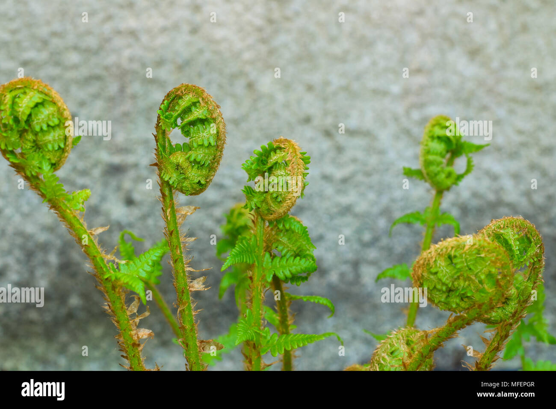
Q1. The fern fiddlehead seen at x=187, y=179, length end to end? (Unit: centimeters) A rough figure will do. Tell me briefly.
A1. Somewhere around 12 cm.

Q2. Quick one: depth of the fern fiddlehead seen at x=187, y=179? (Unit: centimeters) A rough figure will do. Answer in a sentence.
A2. The fern fiddlehead seen at x=187, y=179 sits about 30 cm away.

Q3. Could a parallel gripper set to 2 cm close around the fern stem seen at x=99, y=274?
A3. yes

